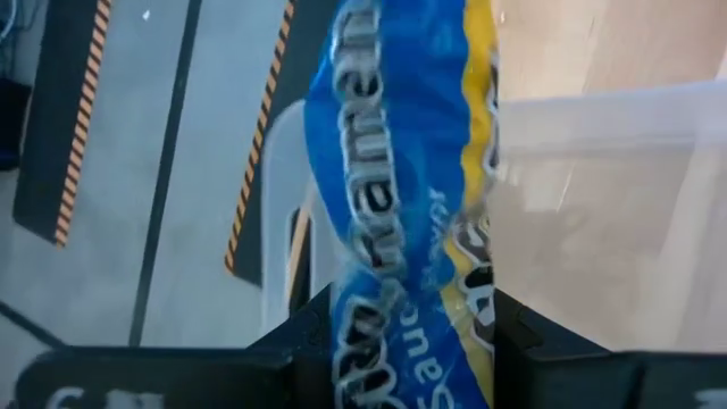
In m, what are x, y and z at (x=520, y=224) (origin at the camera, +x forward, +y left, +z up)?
(0.180, -0.076, -0.008)

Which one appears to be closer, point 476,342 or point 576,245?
point 476,342

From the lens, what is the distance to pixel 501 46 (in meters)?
0.188

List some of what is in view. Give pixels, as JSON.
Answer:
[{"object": "blue packet", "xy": [397, 194]}]

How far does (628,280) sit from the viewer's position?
0.161 m

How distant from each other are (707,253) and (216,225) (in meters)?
1.249

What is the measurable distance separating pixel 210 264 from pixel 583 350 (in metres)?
1.305

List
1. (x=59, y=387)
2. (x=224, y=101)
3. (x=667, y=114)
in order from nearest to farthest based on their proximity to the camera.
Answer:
(x=59, y=387)
(x=667, y=114)
(x=224, y=101)

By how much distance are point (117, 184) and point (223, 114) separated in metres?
0.592

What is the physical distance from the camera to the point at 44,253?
1.635 m

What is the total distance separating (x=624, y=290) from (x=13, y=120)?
2.142m

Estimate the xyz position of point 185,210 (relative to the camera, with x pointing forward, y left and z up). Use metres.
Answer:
(1.280, 0.633, -0.008)

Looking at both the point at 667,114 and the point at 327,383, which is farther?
the point at 667,114

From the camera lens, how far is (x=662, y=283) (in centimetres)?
15.6

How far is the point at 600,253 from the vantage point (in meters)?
0.166

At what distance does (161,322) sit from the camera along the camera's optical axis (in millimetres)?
1318

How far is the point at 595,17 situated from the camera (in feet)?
0.562

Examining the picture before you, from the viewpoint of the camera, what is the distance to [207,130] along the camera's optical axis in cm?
124.8
